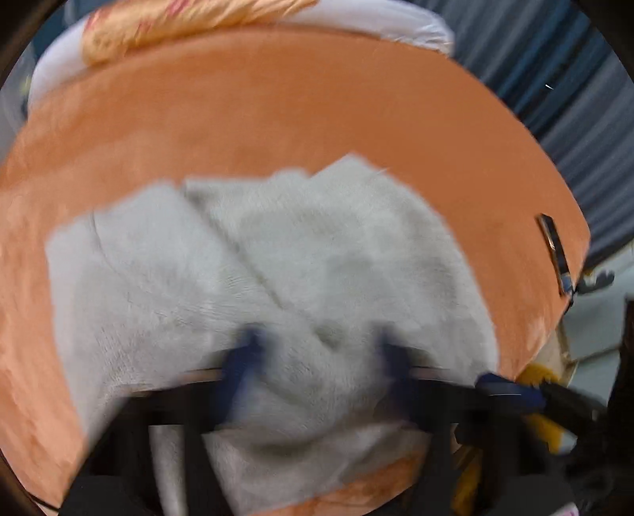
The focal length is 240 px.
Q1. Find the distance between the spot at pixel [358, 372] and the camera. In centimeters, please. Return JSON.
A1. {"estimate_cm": 15.8}

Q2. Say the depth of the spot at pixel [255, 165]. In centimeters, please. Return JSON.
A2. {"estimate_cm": 22.6}

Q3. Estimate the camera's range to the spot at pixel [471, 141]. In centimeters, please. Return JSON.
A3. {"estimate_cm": 33.8}

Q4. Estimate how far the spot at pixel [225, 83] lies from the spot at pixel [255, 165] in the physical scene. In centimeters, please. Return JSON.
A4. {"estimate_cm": 21.6}

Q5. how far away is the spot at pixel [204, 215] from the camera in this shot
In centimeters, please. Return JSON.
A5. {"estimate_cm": 18.6}

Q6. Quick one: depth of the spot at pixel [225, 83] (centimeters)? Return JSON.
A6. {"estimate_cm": 28.8}

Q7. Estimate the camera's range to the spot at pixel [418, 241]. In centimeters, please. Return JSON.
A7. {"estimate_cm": 20.6}

